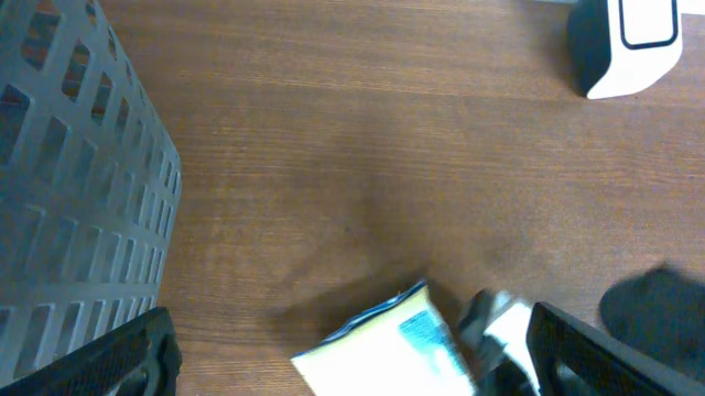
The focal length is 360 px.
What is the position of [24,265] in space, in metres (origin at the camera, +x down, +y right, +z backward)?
(0.027, -0.134, -0.143)

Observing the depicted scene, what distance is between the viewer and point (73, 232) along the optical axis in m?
0.18

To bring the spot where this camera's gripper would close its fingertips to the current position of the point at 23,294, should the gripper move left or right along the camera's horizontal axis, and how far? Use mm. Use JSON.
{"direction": "left", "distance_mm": 134}

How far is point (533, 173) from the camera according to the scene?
1.316ft

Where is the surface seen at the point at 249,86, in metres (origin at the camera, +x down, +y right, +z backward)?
(-0.125, -0.117, -0.396)

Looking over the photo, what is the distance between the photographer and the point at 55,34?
0.15 m

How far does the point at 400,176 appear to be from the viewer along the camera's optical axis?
1.263 feet

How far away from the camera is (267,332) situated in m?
0.33

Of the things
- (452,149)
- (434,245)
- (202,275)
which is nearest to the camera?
(202,275)

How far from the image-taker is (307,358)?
31.5 centimetres

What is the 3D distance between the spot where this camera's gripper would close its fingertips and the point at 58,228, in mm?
153

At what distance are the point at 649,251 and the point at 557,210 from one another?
110 mm

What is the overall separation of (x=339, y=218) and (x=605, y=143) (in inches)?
12.94

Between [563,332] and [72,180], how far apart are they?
208 millimetres

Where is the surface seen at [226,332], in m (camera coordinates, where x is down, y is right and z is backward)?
(0.124, -0.119, -0.329)

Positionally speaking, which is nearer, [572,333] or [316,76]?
[572,333]

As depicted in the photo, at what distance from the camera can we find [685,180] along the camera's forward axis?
16.43 inches

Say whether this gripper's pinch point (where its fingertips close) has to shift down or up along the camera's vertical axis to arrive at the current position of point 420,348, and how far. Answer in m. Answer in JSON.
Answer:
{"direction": "down", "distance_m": 0.095}

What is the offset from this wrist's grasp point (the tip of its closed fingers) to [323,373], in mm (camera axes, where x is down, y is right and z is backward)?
(119, -27, -217)

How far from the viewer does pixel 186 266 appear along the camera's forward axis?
0.34 m

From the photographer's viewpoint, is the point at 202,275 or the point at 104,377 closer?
the point at 104,377

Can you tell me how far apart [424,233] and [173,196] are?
0.817ft

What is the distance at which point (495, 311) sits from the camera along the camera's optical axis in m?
0.26

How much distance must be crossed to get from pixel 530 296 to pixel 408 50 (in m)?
0.31

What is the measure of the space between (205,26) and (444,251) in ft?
1.21

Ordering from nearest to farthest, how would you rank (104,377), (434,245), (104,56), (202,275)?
(104,377) → (104,56) → (202,275) → (434,245)

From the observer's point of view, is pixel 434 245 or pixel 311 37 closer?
pixel 434 245
